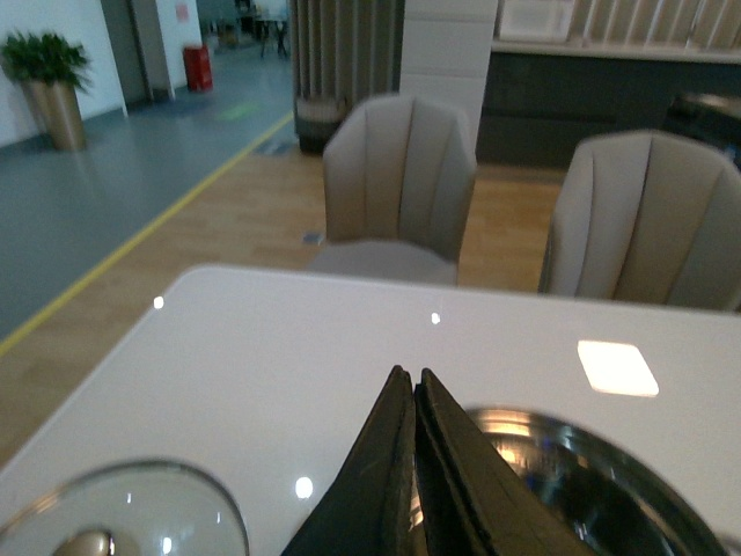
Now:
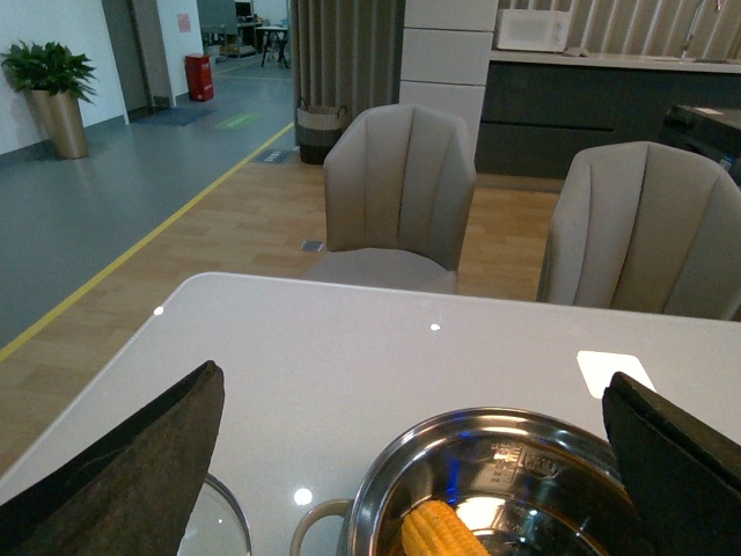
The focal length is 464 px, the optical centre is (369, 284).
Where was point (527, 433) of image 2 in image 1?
[529, 435]
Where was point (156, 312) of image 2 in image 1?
[156, 304]
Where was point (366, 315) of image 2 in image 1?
[366, 309]
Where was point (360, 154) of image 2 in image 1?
[360, 146]
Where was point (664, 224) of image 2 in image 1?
[667, 215]
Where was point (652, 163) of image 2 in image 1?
[656, 153]
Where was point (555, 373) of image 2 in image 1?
[557, 368]
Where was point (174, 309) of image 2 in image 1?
[172, 304]
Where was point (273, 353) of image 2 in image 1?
[272, 348]
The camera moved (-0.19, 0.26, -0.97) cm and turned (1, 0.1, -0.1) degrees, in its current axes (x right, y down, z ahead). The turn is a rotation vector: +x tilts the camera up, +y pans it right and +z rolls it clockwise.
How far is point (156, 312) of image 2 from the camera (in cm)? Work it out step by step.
Same point in image 1: (156, 304)
Lens distortion: small
Without the rotation = (156, 304) rotated by (-1, -0.1, 0.1) degrees = (155, 312)
Shift in x = 155 − 156 = -1 px, too small to triangulate
Depth ≈ 74.6 cm
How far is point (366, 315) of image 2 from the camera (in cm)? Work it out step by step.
Same point in image 1: (366, 309)
Lens distortion: small
Without the rotation = (366, 309) rotated by (-1, -0.1, 0.1) degrees = (365, 317)
Shift in y = 317 − 315 = 2 px, too small to triangulate
Depth ≈ 74.9 cm
